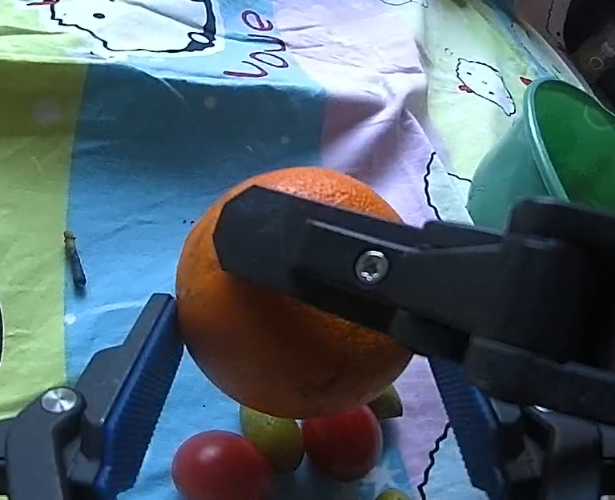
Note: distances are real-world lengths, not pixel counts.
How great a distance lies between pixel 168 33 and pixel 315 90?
87 mm

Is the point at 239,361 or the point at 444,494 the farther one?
the point at 444,494

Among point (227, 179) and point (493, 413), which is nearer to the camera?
point (493, 413)

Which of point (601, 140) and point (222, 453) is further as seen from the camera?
point (601, 140)

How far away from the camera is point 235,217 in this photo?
0.311 feet

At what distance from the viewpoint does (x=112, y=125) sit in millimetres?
190

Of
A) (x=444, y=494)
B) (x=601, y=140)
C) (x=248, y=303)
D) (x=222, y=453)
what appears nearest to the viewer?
(x=248, y=303)

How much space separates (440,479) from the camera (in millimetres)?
180

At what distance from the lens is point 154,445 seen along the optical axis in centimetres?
15.0

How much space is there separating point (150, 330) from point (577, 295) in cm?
8.4

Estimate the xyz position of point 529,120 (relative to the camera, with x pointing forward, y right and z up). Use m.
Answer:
(0.208, 0.105, 0.058)

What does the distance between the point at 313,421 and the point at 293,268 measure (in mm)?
96

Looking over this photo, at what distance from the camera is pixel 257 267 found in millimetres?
90

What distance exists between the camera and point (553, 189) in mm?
186

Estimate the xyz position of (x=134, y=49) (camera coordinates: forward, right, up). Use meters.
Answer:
(0.212, -0.084, 0.094)

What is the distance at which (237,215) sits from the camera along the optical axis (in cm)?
9.4

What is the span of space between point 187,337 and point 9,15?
20.5 centimetres

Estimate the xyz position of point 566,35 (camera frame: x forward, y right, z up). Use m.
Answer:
(0.709, 0.455, 0.358)

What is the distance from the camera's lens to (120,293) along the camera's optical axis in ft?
0.567

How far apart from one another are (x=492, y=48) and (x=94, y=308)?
0.454 meters

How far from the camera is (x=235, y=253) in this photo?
3.70 inches

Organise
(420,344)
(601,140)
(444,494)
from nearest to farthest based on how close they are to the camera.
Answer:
(420,344)
(444,494)
(601,140)

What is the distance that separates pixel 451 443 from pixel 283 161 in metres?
0.150
